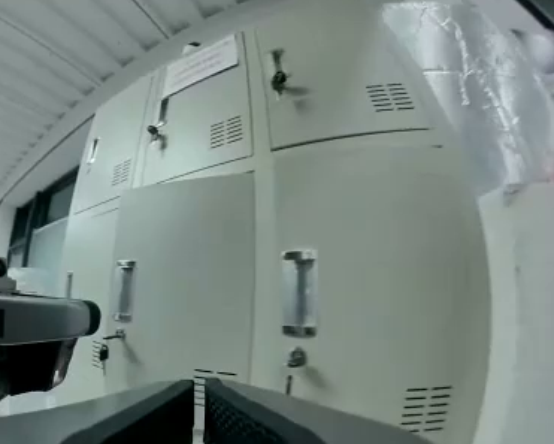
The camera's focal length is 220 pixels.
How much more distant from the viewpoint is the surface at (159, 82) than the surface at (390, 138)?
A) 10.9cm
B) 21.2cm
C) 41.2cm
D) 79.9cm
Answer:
B
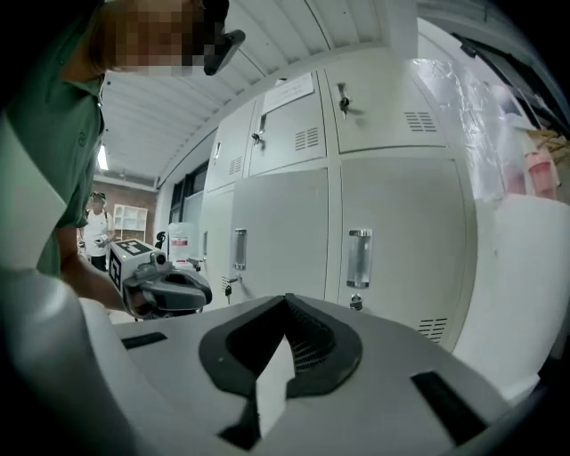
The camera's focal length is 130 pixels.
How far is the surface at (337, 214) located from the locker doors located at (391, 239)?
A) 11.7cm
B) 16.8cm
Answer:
A
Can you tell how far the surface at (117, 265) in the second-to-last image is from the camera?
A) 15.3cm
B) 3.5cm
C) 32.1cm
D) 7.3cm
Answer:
C
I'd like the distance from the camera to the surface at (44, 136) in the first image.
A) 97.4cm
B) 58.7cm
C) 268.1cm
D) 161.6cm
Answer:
D
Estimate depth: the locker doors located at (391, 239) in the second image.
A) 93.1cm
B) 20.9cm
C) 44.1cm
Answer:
B
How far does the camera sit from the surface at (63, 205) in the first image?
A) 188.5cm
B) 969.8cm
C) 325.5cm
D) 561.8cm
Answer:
A
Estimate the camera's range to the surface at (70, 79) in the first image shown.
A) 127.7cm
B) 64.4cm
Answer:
A
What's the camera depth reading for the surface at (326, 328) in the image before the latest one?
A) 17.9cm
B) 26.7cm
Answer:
B
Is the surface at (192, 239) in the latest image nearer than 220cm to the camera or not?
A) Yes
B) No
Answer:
A
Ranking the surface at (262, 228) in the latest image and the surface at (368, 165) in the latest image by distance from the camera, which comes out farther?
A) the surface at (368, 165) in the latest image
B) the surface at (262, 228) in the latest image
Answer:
B
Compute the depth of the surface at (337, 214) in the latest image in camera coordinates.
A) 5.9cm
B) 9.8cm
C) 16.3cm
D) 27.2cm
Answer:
D
